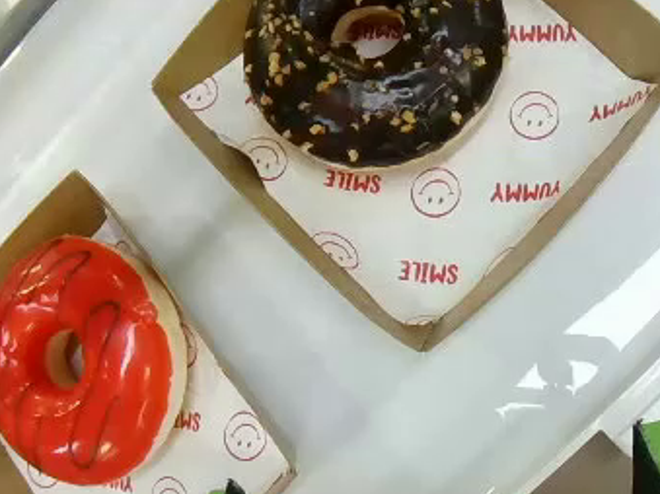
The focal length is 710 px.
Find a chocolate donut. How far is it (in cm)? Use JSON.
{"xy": [359, 111], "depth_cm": 22.8}
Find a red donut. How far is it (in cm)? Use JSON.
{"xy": [86, 430], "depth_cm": 23.8}
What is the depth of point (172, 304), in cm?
25.0
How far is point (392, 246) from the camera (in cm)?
24.6
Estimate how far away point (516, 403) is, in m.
0.232
